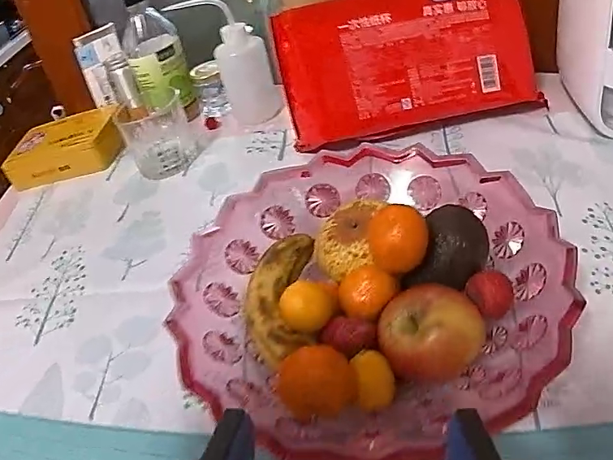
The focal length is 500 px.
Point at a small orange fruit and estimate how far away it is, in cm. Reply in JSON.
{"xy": [399, 232], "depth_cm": 31.1}
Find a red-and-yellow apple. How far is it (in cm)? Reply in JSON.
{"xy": [430, 327], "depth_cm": 29.5}
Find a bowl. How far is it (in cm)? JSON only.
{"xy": [530, 346], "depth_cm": 29.2}
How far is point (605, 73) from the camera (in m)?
0.427
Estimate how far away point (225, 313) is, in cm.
35.1
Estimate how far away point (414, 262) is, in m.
0.317
